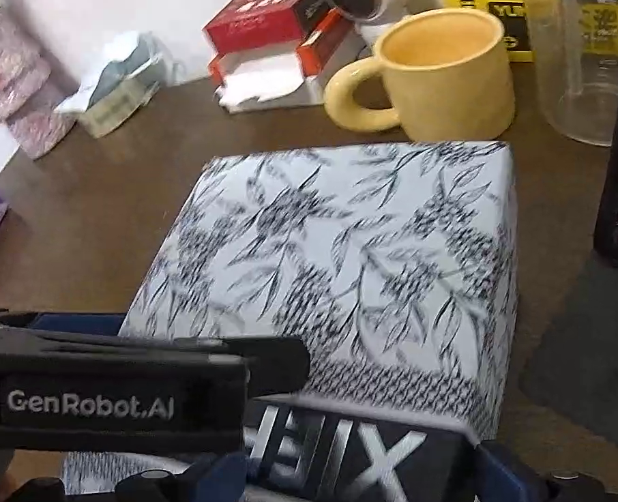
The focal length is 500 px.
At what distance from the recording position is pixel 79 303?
1.452 feet

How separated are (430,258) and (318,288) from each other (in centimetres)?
4.3

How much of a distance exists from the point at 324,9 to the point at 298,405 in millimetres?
414

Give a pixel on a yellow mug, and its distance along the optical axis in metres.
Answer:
(447, 76), 0.321 metres

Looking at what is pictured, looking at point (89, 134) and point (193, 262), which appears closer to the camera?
point (193, 262)

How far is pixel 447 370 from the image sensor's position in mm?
151

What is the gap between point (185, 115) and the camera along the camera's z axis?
0.589 metres

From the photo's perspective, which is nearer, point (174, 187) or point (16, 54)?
point (174, 187)

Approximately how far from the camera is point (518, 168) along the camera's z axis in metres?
0.333

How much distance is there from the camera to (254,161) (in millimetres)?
263

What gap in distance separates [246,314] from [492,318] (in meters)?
0.094

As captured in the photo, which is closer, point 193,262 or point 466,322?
point 466,322

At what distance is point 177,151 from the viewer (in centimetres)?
53.9

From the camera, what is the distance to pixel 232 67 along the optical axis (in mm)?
491

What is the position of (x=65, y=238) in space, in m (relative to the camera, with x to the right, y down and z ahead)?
(-0.279, -0.022, 0.533)

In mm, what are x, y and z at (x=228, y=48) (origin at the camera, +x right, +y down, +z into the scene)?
(-83, -206, 480)

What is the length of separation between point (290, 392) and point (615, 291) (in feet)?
0.657

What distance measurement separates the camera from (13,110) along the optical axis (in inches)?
26.34
